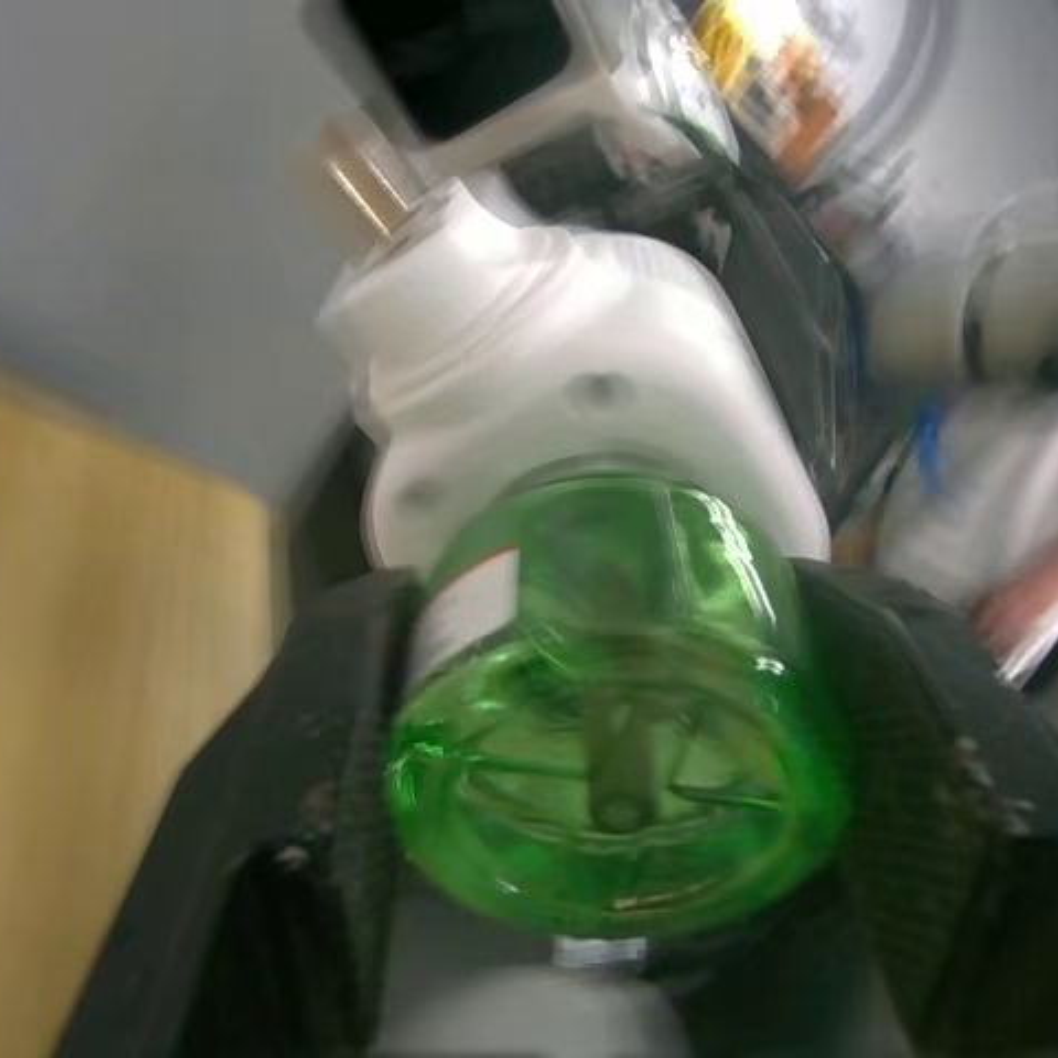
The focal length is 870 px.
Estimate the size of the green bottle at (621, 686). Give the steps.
Actual span ≈ 4.6 cm
Endpoints: (610, 938), (632, 475)
Span in pixels = √((632 - 610)² + (938 - 475)²) = 464 px
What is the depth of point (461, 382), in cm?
10.3
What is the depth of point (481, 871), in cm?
8.4
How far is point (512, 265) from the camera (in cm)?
10.5
